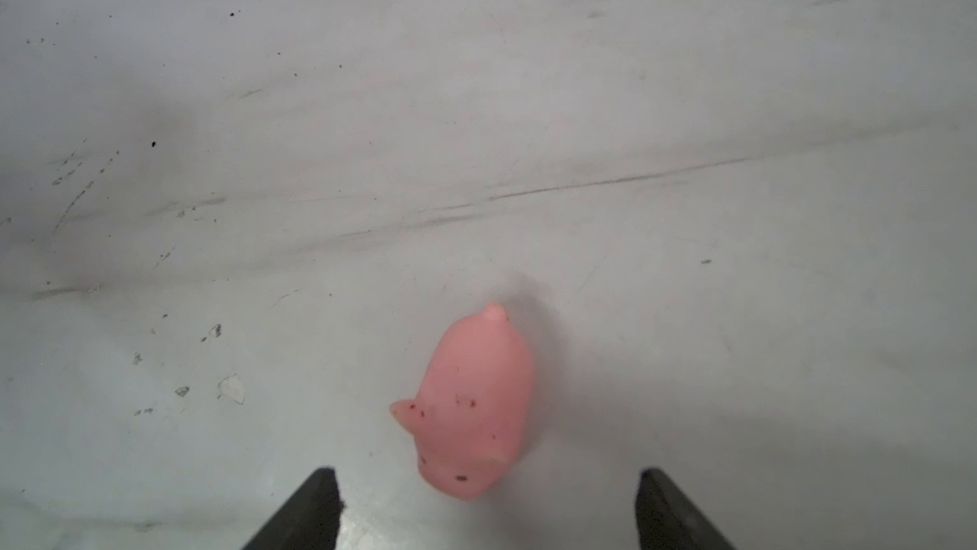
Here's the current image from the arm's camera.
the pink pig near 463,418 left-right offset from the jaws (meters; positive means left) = 0.006
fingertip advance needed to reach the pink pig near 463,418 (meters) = 0.017
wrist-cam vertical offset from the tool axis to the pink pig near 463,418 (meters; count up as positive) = 0.005
